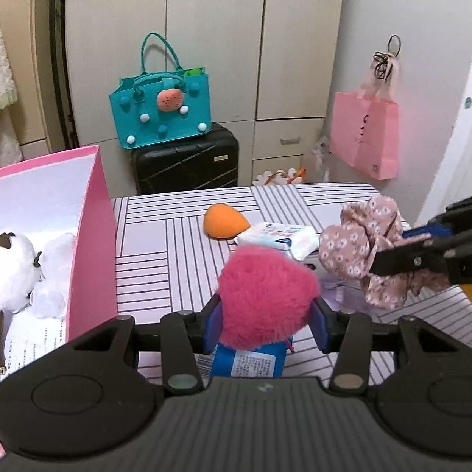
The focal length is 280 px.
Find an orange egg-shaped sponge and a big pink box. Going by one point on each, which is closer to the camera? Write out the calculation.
Orange egg-shaped sponge: pixel (222, 221), depth ≈ 30.4 cm
Big pink box: pixel (95, 242), depth ≈ 20.0 cm
Compare the depths: 20.0 < 30.4
Answer: big pink box
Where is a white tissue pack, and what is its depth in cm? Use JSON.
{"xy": [279, 236], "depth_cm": 27.4}
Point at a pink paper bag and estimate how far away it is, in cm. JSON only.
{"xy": [366, 136], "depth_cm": 86.5}
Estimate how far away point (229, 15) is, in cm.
74.4
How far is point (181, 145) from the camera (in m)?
0.80
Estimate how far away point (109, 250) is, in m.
0.26
